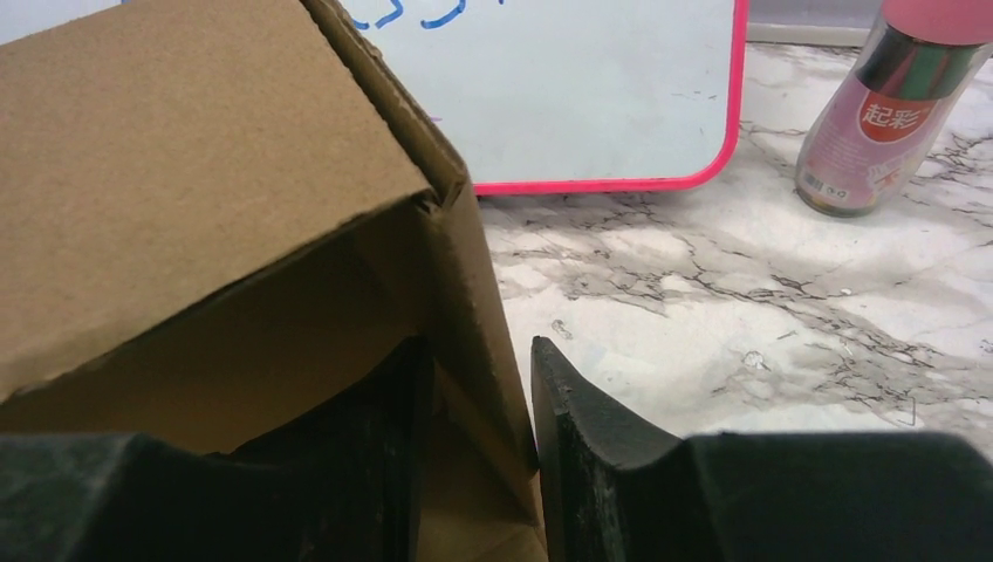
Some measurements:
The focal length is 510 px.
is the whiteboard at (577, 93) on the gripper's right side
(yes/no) yes
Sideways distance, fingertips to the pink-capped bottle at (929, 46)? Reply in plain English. Something like 16.4 centimetres right.
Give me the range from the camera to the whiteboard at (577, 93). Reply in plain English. Roughly 23.7 centimetres.
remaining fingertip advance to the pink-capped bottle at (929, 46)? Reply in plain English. 10.5 centimetres.
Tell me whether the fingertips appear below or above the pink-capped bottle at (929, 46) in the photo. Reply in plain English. In the photo, the fingertips are below the pink-capped bottle at (929, 46).
